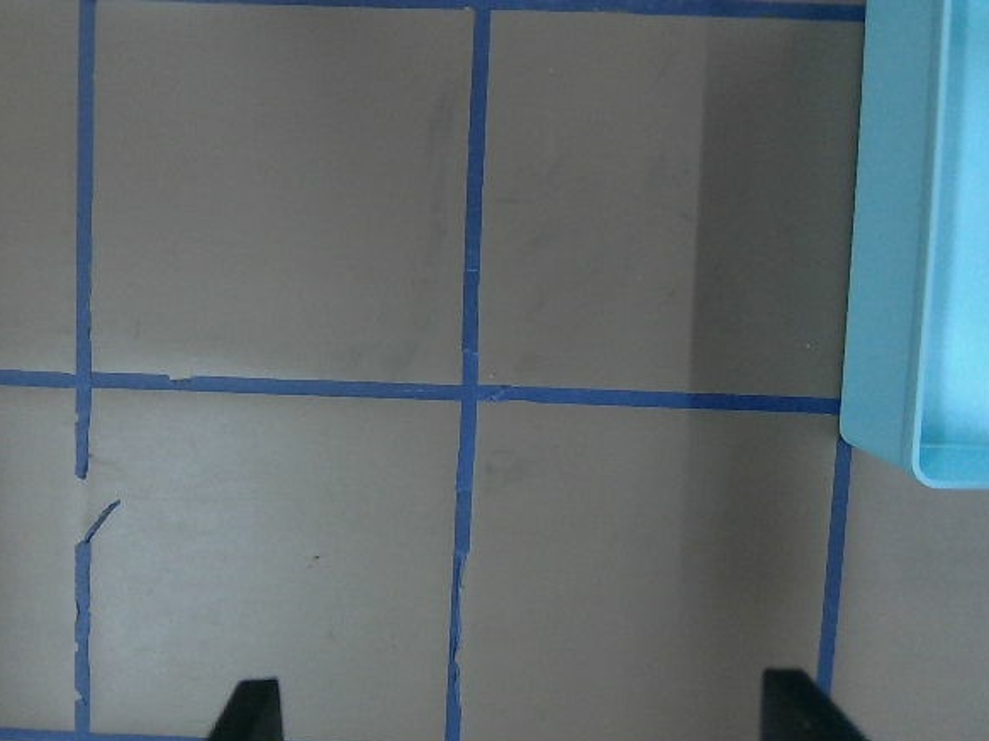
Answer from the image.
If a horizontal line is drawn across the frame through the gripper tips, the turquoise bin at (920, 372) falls above it.
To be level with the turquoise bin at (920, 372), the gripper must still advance 24 cm.
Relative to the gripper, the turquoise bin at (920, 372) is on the right.
